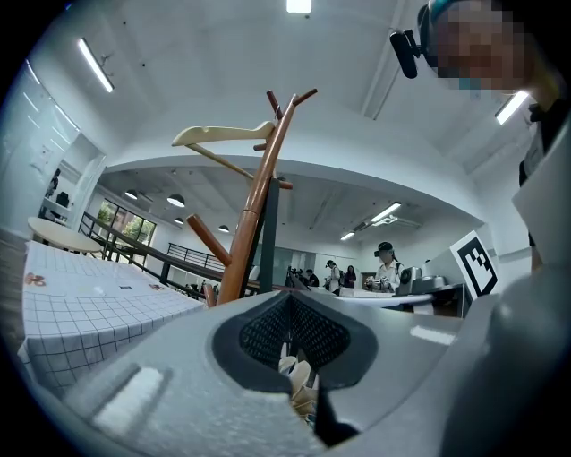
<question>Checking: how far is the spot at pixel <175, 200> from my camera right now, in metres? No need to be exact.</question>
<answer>~2.86 metres.</answer>
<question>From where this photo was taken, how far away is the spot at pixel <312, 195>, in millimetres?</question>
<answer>~4023 millimetres.</answer>
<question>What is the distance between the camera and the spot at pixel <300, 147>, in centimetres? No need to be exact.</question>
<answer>~131 centimetres.</answer>
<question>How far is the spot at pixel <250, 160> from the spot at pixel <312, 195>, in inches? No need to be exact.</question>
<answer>~117 inches.</answer>
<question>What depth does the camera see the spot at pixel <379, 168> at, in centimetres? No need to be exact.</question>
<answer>~122 centimetres.</answer>
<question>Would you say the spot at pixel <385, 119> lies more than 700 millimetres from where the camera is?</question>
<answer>Yes.</answer>
